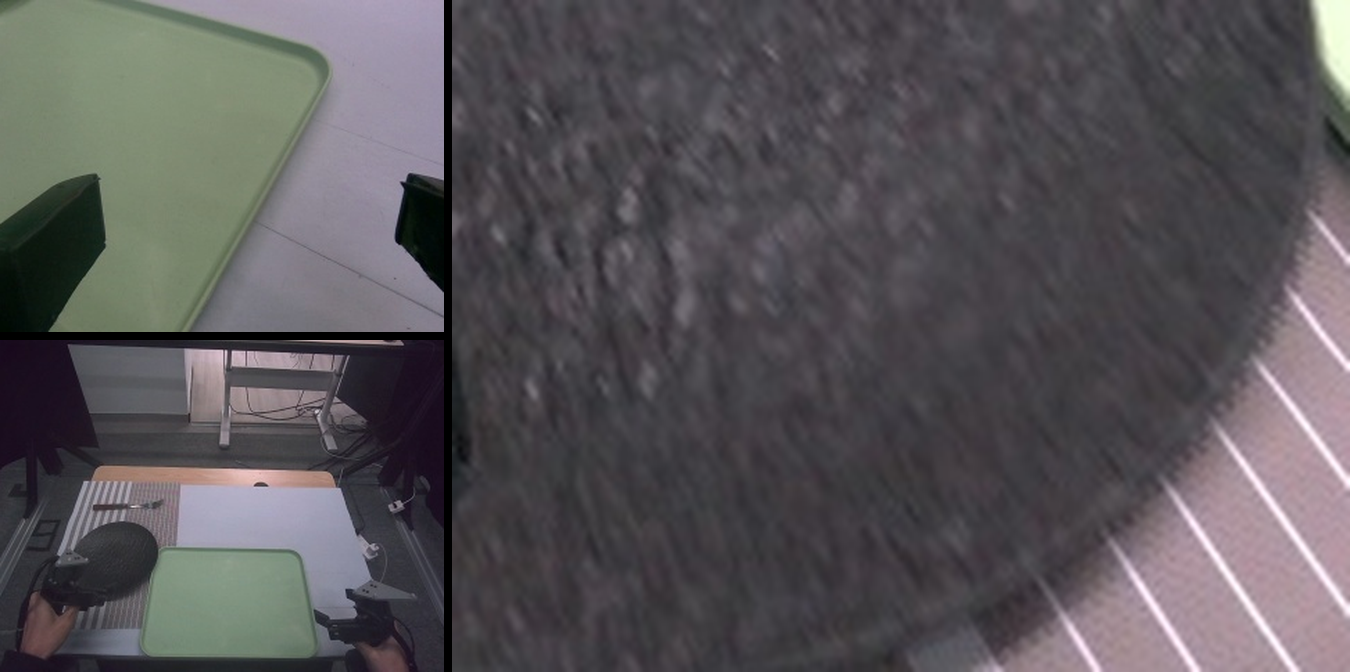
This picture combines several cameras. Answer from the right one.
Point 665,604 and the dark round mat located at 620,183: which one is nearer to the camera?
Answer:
point 665,604
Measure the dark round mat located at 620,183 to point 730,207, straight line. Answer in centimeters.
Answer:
Looks like 1.8 cm.
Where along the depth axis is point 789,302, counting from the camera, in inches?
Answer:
Point 789,302 sits about 6.5 in away.
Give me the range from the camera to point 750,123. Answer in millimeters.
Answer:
179 mm, roughly.
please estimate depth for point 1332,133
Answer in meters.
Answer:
0.192 m, roughly.
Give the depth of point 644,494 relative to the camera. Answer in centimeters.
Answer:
Somewhere near 14.8 cm.
